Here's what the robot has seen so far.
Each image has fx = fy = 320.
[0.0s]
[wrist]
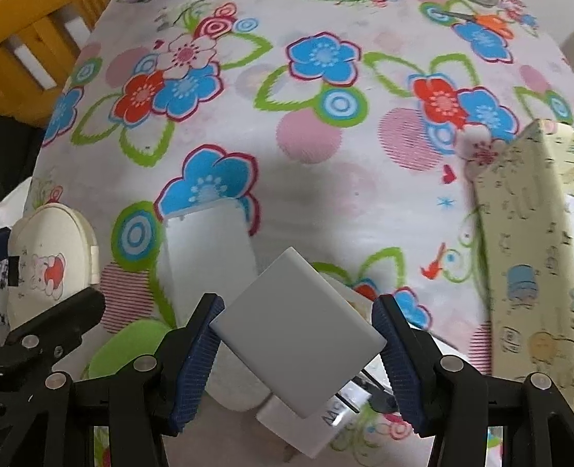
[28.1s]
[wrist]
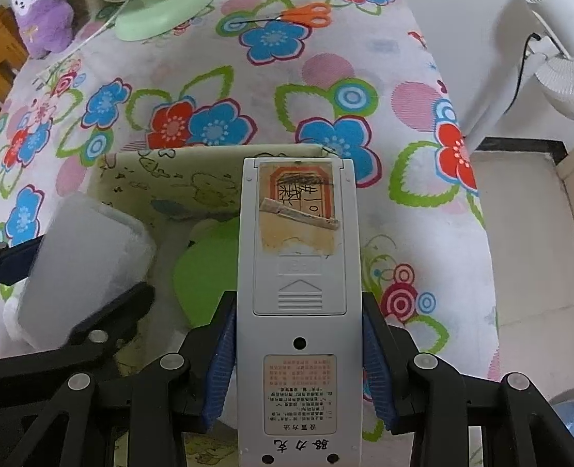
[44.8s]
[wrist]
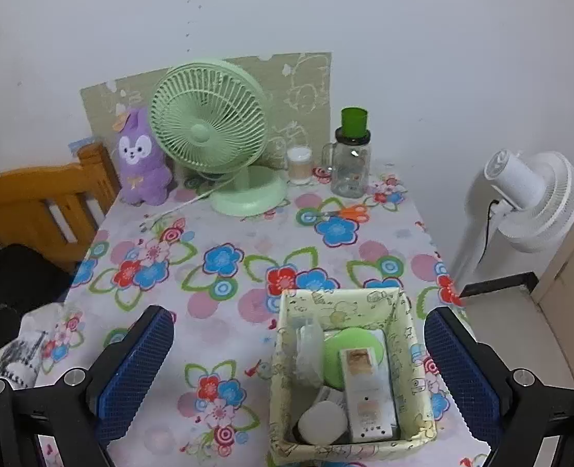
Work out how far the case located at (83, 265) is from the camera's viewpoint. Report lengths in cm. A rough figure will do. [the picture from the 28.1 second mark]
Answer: 13 centimetres
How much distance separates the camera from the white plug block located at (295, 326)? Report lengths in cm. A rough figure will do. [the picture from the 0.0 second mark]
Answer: 10 centimetres
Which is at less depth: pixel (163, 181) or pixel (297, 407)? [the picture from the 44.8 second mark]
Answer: pixel (297, 407)
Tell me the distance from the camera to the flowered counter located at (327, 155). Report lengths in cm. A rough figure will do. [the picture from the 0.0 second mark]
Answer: 25 centimetres
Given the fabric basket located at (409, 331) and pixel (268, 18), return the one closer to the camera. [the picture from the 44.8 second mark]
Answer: the fabric basket located at (409, 331)
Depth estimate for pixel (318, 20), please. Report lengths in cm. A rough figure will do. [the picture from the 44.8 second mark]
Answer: 55 centimetres
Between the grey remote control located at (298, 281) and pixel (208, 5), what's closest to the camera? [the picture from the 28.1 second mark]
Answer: the grey remote control located at (298, 281)
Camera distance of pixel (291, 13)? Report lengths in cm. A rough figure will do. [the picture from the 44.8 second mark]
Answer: 53 centimetres
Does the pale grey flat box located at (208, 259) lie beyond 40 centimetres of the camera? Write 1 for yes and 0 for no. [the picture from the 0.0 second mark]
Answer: 0
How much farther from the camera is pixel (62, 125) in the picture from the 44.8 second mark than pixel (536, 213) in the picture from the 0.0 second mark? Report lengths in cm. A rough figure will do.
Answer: 51 centimetres
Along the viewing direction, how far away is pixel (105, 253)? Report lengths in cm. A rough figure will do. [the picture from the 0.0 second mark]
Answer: 23 centimetres
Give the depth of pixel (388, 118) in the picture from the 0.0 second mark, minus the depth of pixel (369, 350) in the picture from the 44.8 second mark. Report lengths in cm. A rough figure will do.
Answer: -11 centimetres
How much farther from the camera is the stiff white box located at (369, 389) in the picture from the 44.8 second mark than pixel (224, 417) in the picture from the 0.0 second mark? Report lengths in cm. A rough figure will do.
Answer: 13 centimetres
